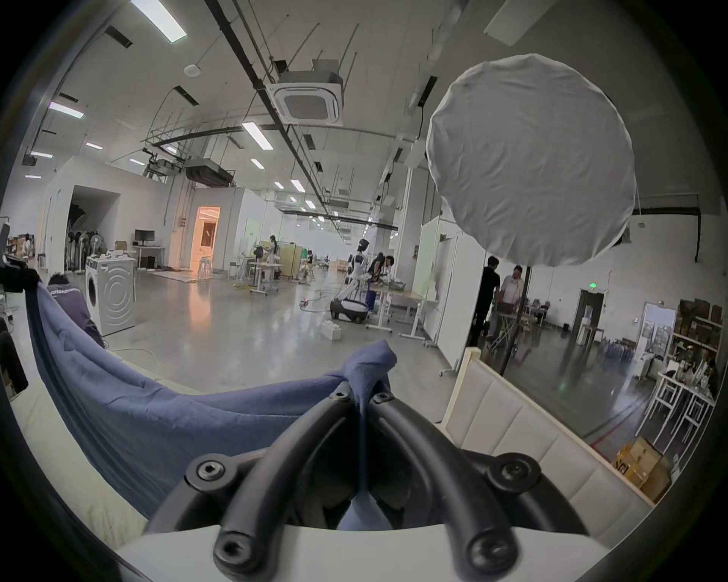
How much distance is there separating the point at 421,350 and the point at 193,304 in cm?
406.8

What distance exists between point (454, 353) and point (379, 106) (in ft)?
17.027

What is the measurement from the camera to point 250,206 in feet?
20.085

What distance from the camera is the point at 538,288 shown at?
6.212 metres

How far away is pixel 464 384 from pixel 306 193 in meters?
7.458

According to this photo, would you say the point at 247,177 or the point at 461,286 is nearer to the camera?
the point at 461,286

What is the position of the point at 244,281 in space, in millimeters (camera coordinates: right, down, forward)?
(-3476, -292, 5621)

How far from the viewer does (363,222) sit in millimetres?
6642

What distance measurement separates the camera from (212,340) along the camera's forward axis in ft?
6.989

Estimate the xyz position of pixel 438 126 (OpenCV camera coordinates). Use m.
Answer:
(0.270, -0.599, 0.601)

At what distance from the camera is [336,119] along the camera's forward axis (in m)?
2.544

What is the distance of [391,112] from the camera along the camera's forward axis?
3840 millimetres

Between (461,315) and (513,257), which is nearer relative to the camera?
(513,257)

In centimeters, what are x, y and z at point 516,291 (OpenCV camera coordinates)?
(277.3, -0.4, 331.1)

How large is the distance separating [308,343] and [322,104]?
10.733ft

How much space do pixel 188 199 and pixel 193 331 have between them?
5.862 m

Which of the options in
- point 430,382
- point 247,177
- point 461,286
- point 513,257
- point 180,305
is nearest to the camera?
point 513,257

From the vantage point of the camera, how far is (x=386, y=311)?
439.2 cm

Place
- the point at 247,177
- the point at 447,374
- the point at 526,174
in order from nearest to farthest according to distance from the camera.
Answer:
1. the point at 526,174
2. the point at 447,374
3. the point at 247,177

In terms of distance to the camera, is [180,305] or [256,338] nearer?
[256,338]

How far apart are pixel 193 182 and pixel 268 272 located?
4374 mm

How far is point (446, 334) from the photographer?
287.6 centimetres

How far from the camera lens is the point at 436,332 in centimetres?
330.0
